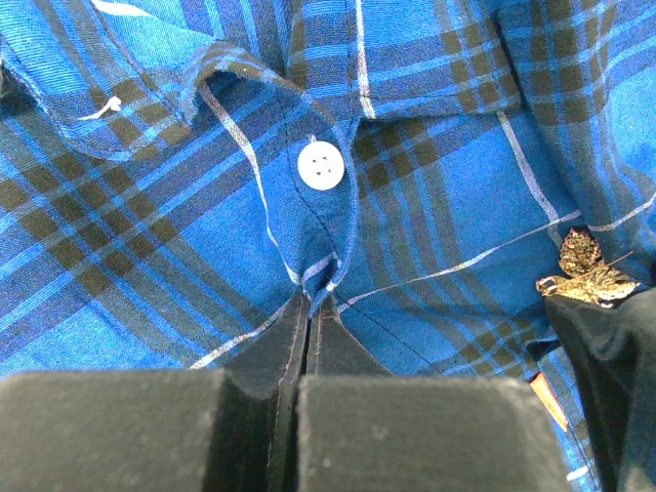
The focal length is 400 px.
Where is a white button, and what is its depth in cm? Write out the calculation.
Position in the image: (321, 166)
Edge pixels: (299, 155), (342, 176)
Size in pixels = sqrt((342 - 299)**2 + (176 - 155)**2) = 48 px
Actual size ~ 1.4 cm
Depth = focal length * actual size / size in pixels = 400 * 1.4 / 48 = 11.7 cm
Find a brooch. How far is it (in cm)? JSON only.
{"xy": [586, 269], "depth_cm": 16.0}
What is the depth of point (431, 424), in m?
0.031
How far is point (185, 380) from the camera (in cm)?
3.4
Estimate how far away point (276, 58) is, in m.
0.115
